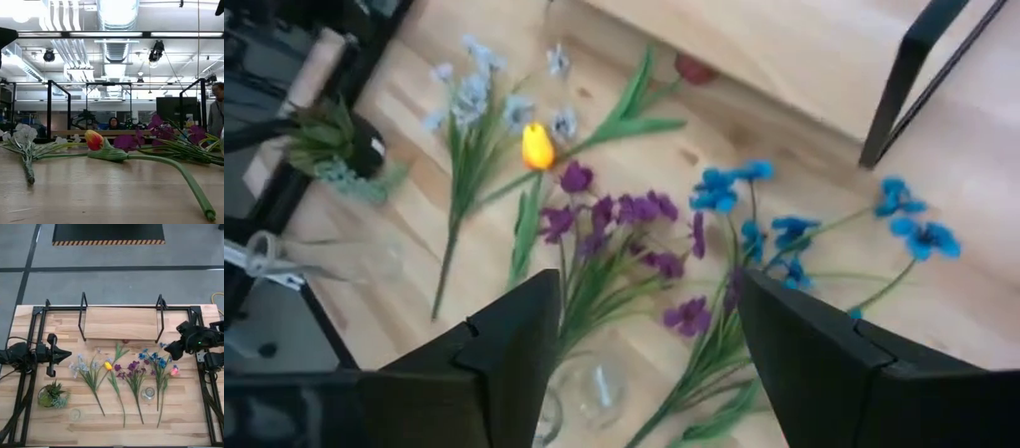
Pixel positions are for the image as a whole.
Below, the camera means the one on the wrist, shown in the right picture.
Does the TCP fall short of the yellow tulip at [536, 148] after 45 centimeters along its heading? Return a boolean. false
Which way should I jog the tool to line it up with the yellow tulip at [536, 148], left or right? left
